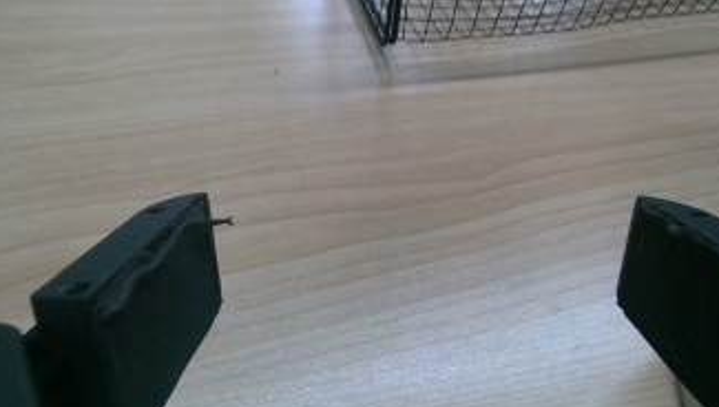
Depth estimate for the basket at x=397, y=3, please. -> 0.237m
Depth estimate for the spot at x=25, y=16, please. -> 0.270m
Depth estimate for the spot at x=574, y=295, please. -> 0.170m
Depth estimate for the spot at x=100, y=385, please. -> 0.067m
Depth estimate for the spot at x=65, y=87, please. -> 0.235m
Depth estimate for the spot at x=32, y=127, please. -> 0.217m
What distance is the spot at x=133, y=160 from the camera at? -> 0.207m
